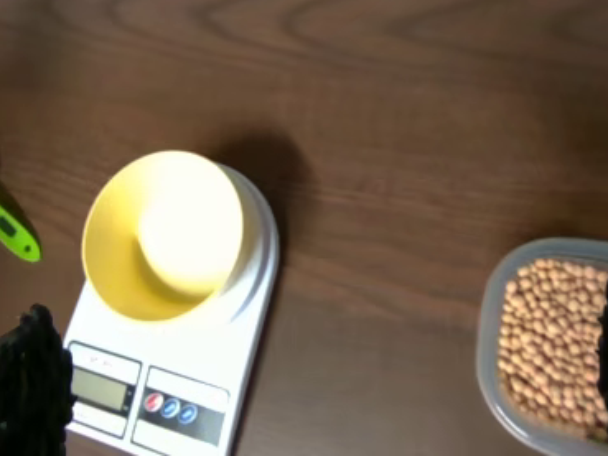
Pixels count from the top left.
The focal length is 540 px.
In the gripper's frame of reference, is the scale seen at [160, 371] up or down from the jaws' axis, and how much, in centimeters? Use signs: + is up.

-23.6

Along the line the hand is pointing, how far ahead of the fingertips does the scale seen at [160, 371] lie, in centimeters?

22.0

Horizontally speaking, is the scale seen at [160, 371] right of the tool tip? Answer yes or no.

No.

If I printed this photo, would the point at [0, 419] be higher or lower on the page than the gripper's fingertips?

Lower.

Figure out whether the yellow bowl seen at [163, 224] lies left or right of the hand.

left

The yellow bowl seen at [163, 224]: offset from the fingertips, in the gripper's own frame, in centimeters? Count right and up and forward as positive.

(-11.9, -14.5, 27.7)

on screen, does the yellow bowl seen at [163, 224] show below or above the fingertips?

Above.

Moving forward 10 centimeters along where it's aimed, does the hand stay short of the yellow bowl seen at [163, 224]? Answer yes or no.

Yes.

